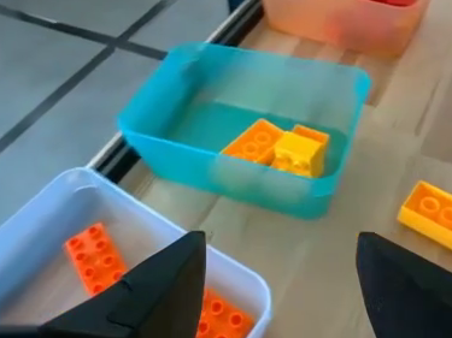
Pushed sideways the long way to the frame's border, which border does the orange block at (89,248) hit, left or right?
Right
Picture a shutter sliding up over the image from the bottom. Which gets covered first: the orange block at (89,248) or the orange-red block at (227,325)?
The orange-red block
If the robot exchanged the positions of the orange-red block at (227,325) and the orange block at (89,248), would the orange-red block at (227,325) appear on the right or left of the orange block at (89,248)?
Left
